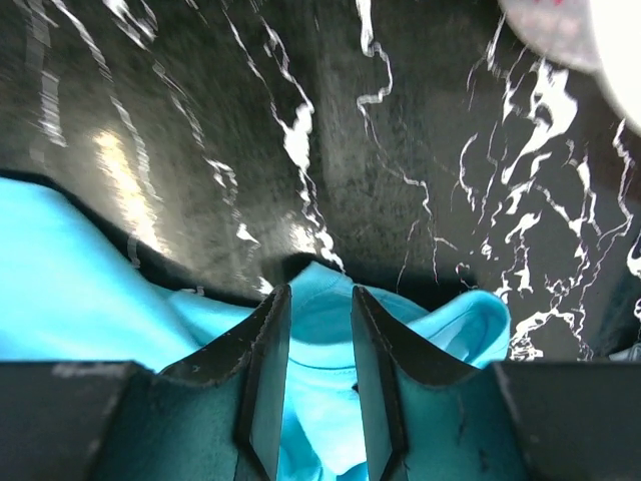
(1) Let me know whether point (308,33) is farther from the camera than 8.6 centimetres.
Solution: yes
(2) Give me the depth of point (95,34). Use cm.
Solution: 14.6 centimetres
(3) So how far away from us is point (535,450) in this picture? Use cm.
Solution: 2.9 centimetres
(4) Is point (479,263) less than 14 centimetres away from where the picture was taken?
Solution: no
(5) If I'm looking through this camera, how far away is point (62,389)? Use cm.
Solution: 3.3 centimetres
